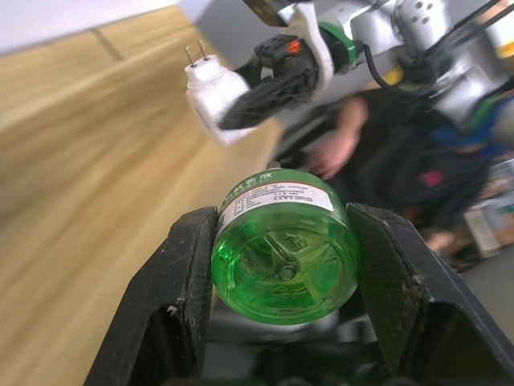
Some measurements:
**Can I get the width of the small round liquid bottle? Answer in centimeters.**
around 3.7 cm

